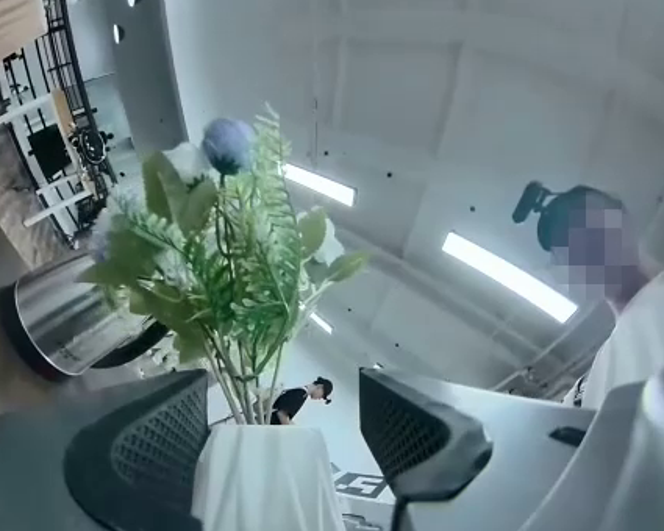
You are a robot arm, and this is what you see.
Operator: How far into the scene is point (199, 103), counting from the camera?
Options: 2.4 m | 4.5 m
Robot: 2.4 m
Operator: Between point (282, 77) and point (497, 242), which is further from where the shot was taken?
Options: point (282, 77) | point (497, 242)
Robot: point (282, 77)
Operator: What distance separates point (364, 206) from the camera?
Options: 3.2 m | 6.4 m | 4.5 m
Robot: 3.2 m
Operator: quick check: point (338, 411) or point (307, 97) closer to cam?
Options: point (338, 411) | point (307, 97)
Robot: point (307, 97)
Operator: How far off is point (472, 345) from whoever took this picture?
Options: 1.7 m | 2.9 m | 4.9 m | 1.0 m
Robot: 2.9 m
